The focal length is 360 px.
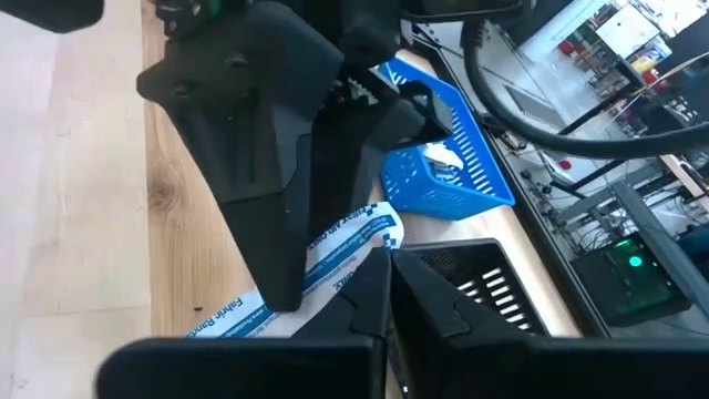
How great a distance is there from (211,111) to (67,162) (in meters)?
0.120

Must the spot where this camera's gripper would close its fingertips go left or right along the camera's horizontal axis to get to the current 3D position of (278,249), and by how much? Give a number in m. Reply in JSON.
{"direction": "left", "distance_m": 0.031}

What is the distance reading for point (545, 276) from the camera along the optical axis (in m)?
0.396

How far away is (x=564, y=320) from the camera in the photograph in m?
0.367

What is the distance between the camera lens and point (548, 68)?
3838 mm

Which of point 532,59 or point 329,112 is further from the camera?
point 532,59

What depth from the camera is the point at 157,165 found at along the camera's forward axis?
201 mm

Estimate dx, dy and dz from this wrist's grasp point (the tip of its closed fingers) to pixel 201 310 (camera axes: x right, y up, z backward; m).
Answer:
(-0.084, -0.034, -0.064)

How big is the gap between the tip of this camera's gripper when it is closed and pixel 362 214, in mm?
19

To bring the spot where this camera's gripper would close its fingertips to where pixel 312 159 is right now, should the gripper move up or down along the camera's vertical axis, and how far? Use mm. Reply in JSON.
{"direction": "up", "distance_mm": 34}

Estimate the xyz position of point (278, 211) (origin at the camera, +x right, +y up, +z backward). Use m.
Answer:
(-0.020, -0.003, -0.098)

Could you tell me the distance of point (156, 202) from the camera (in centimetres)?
19.0

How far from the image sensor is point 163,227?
18.5 cm

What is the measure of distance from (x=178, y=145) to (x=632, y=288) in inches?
106.19

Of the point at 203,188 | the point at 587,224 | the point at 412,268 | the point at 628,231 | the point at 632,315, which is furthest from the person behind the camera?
the point at 587,224

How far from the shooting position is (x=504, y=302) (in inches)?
10.12

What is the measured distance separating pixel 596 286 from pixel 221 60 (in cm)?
280.3

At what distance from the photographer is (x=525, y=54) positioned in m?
4.061

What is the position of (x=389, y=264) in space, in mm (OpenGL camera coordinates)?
(9, -16, -93)

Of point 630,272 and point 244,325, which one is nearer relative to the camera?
point 244,325

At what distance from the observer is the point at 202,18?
89 mm

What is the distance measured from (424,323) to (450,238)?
271 millimetres

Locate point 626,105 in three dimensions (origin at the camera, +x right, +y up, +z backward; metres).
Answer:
(2.094, 0.731, -2.747)

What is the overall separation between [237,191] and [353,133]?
0.049 meters

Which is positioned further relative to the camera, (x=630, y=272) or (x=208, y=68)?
(x=630, y=272)

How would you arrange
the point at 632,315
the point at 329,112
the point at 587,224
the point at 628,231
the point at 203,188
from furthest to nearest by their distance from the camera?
the point at 587,224 > the point at 628,231 > the point at 632,315 > the point at 203,188 > the point at 329,112

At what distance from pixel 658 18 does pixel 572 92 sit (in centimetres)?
85.0
